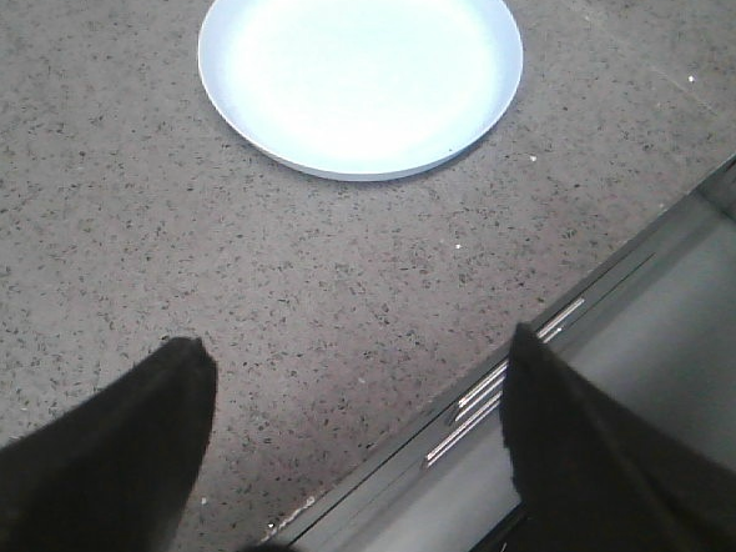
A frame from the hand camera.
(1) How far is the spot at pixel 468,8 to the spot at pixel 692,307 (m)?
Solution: approximately 1.033 m
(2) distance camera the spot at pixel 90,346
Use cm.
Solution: approximately 28.1 cm
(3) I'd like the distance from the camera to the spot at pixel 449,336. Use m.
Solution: approximately 0.290 m
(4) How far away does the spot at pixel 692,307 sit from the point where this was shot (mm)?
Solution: approximately 1208 mm
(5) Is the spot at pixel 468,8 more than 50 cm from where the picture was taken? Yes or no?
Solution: no
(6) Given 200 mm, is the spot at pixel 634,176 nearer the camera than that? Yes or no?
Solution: no
